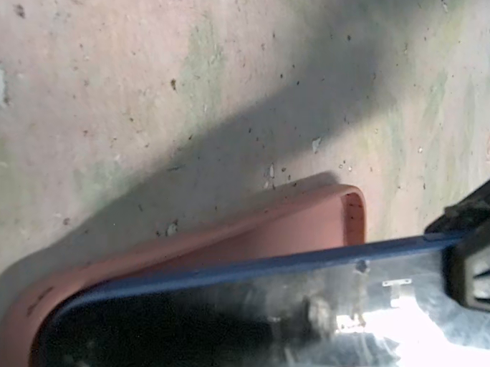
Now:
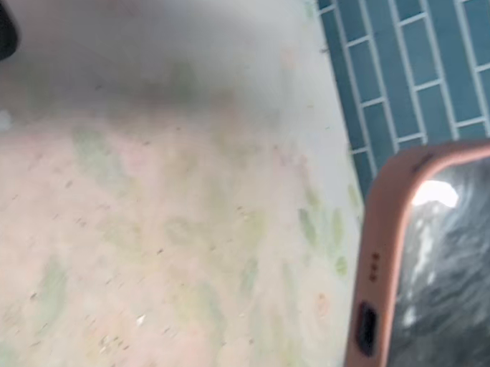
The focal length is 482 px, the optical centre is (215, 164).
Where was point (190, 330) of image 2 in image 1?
[368, 163]
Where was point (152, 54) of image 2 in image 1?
out of view
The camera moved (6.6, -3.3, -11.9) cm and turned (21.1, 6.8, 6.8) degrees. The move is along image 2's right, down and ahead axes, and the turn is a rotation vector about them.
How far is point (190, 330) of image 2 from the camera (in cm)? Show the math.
Same point in image 1: (368, 163)
Lens distortion: small, but non-square pixels can throw off triangulation
Estimated depth ≈ 33.3 cm
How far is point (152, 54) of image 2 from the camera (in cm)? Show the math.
Same point in image 1: out of view, so can't triangulate
Estimated depth ≈ 36.0 cm
